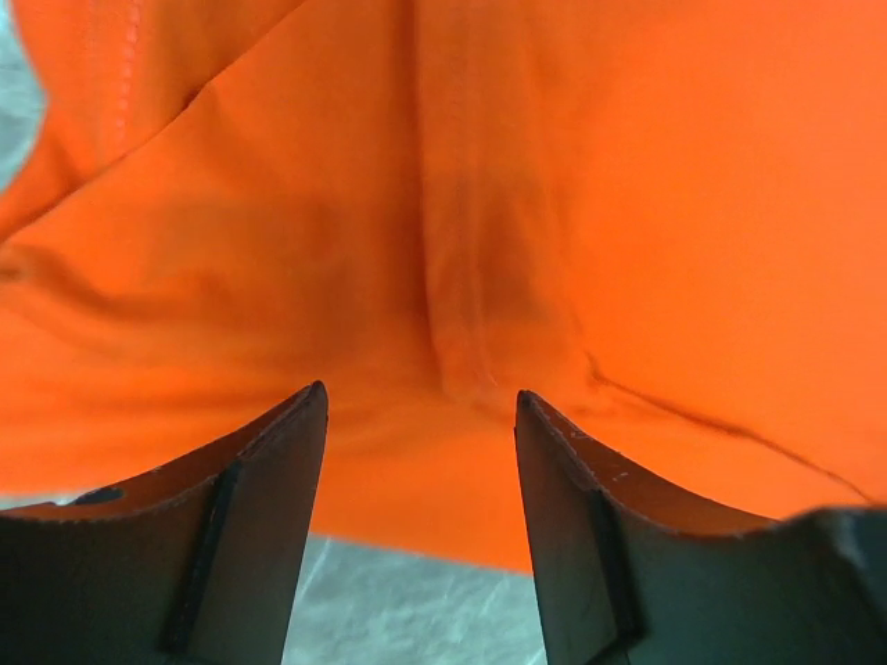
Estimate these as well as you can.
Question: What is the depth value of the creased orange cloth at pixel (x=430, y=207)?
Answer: The camera sees the creased orange cloth at a depth of 17.2 cm.

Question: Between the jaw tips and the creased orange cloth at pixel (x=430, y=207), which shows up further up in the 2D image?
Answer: The creased orange cloth at pixel (x=430, y=207) is further up in the 2D image.

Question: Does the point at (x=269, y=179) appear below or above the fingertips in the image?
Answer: In the image, the point at (x=269, y=179) is above the fingertips.

